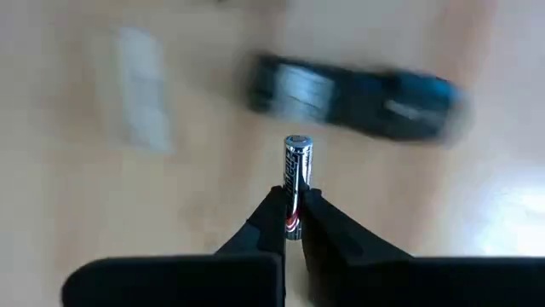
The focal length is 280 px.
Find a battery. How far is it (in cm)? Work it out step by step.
Location: (297, 175)
Edges: (296, 240), (299, 136)
Size in the image = √((299 − 296)² + (240 − 136)²) = 104 px
Actual size ≈ 3.6 cm
Depth = focal length × actual size ÷ size in the image = 280 × 3.6 ÷ 104 = 9.7 cm
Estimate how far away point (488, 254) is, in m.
0.169
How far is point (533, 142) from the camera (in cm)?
15.9
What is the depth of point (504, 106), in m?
0.154
